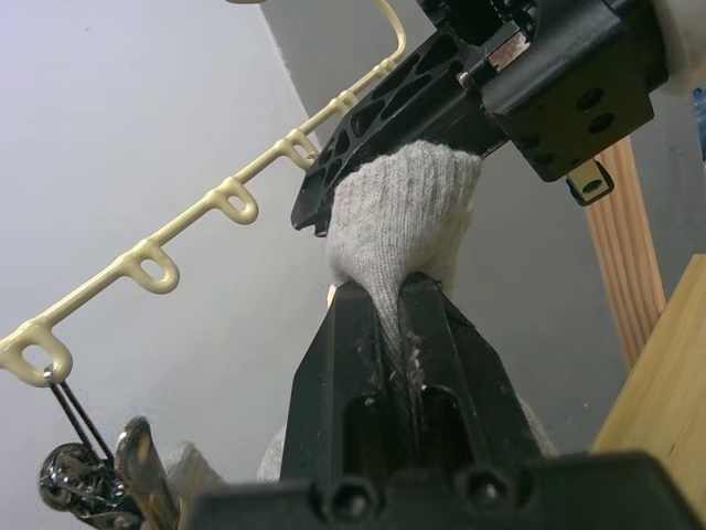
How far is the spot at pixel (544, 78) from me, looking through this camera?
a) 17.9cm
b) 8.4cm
b) 8.4cm
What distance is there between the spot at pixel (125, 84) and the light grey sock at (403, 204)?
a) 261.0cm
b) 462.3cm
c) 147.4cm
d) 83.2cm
d) 83.2cm
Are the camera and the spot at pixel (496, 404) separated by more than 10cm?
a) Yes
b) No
b) No
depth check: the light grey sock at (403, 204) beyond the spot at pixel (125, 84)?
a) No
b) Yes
a) No
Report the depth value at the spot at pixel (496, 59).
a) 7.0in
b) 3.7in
b) 3.7in
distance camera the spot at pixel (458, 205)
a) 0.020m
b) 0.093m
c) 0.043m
b) 0.093m
